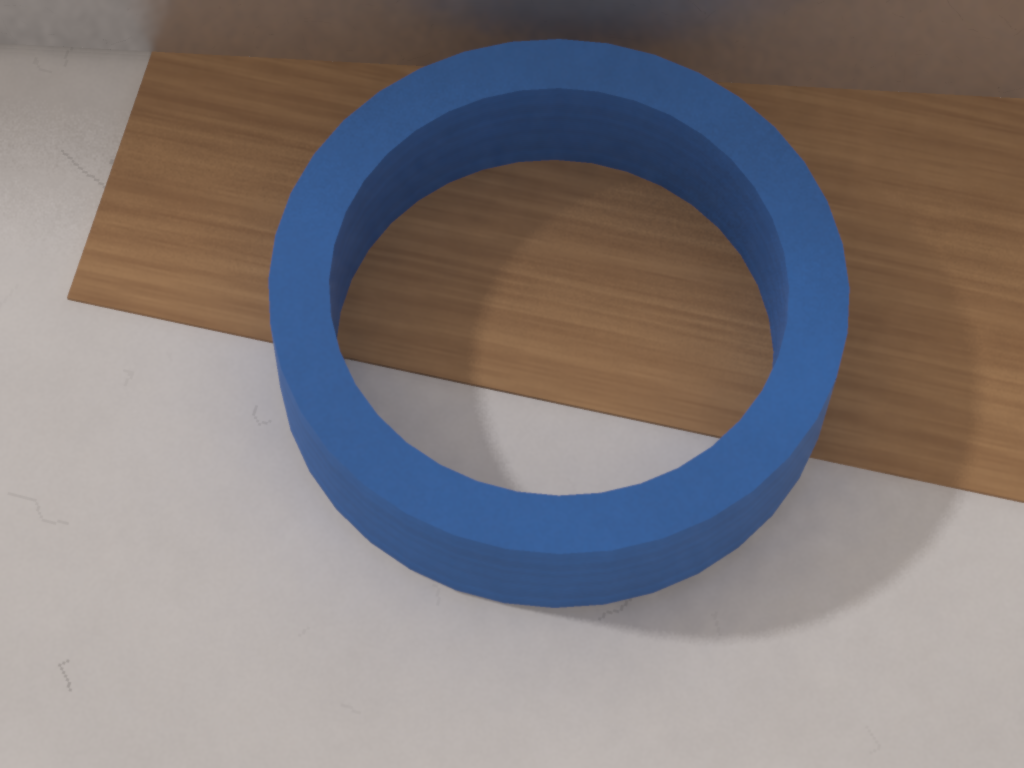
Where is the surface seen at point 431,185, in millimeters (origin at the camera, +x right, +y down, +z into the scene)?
(-14, -35, 448)

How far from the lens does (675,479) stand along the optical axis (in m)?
0.401

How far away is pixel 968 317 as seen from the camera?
44.1cm

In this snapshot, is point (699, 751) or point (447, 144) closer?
point (699, 751)

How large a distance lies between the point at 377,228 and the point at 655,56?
57mm

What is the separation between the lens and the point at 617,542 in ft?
1.299

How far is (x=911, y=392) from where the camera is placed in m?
0.435

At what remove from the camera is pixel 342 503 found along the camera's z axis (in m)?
0.418

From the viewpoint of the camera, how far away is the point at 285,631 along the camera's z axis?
415 millimetres

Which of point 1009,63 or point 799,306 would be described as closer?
point 799,306

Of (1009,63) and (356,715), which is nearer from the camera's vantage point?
(356,715)

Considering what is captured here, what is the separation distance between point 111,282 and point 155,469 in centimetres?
3.7

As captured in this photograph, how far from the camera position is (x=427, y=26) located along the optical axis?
0.450m

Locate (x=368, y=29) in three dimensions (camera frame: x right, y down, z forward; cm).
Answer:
(-2.6, -6.4, 45.2)

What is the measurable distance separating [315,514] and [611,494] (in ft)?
0.180

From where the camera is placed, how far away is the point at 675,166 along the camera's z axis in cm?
44.3

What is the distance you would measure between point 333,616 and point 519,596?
0.031 meters

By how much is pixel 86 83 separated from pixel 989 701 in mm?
195

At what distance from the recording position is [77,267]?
443mm

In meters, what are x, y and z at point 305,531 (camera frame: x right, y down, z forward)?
(-0.035, 0.025, 0.423)

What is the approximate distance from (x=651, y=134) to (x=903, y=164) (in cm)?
4.9
